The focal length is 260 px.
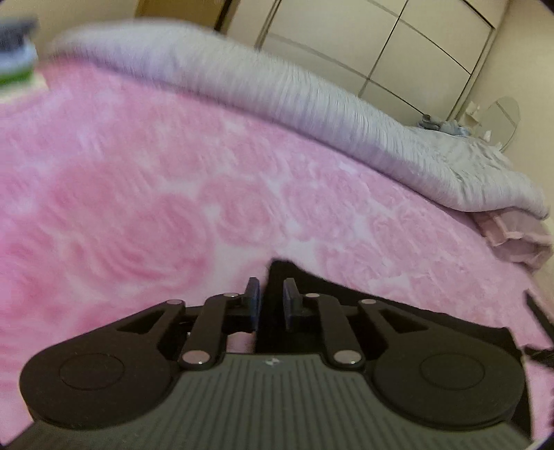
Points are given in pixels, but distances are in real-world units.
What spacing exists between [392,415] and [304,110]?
0.610 meters

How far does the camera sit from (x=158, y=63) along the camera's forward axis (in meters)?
0.501

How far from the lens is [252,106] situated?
1.835ft

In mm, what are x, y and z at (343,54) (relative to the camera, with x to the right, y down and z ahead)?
(540, -1303, 1609)

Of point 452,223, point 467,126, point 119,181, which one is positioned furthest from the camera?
point 467,126

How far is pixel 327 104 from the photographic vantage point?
574mm

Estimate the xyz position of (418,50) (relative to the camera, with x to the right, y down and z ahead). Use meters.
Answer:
(1.178, -1.416, 1.490)

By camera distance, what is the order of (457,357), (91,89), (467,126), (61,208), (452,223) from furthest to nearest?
(467,126) > (452,223) > (91,89) > (61,208) > (457,357)

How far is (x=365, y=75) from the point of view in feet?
5.575

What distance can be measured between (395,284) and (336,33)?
1958 mm

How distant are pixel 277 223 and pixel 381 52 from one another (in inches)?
79.47

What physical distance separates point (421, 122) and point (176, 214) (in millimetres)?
2033

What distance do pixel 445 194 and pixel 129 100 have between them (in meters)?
0.857

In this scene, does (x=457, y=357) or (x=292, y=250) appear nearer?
(x=457, y=357)

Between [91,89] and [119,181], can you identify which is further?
[91,89]

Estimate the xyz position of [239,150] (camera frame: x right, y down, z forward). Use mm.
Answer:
(-57, -126, 422)

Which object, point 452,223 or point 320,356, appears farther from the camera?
point 452,223

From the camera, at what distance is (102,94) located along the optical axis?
0.404 meters

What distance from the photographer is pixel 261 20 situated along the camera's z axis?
4.757 ft

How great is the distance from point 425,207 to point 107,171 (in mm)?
697

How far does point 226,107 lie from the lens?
0.561m

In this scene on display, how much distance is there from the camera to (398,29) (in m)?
1.411

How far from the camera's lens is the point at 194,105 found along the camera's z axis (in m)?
0.503
